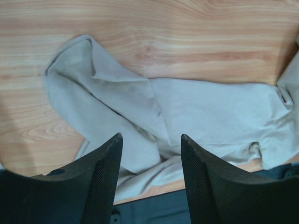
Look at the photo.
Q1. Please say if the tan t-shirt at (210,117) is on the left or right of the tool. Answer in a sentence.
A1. Relative to the end effector, the tan t-shirt at (210,117) falls on the right.

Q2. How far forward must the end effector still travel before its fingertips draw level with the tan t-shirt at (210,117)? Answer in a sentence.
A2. Depth-wise, along the approach, the tan t-shirt at (210,117) lies in front of the fingers by 0.128m.

